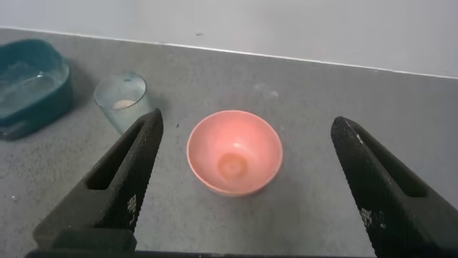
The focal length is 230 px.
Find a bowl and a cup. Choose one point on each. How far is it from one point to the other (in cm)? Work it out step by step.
Bowl: at (235, 152), depth ~ 43.2 cm
Cup: at (123, 100), depth ~ 42.8 cm
Offset across the image ~ 22.7 cm
Depth offset = 43.2 - 42.8 = 0.4 cm
Total distance = sqrt(offset across the image**2 + depth offset**2) = sqrt(22.7**2 + 0.4**2) = 22.7 cm
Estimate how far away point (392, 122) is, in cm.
49.1
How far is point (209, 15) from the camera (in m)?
0.546
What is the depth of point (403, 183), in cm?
8.0
